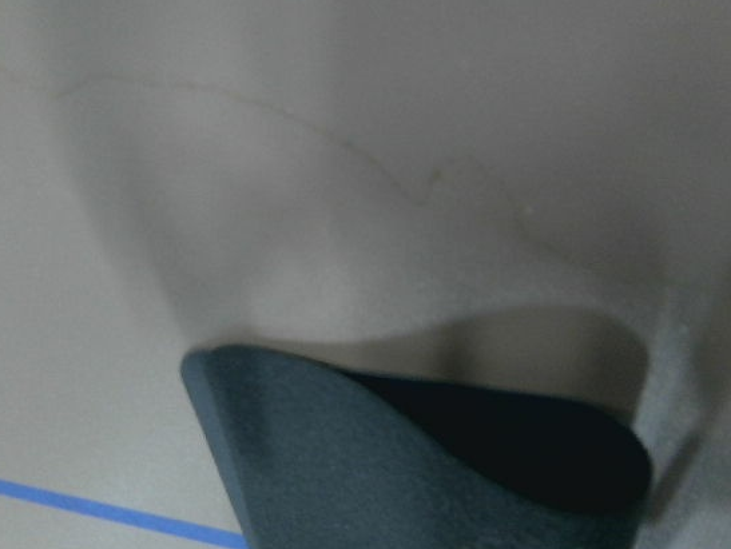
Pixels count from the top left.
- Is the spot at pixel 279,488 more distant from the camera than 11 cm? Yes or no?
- Yes
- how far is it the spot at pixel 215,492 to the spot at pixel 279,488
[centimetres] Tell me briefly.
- I get 3.1 cm.
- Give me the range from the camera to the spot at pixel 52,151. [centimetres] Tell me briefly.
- About 12.4 cm from the camera.
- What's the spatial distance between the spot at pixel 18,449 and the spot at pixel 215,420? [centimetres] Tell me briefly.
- 9.2 cm
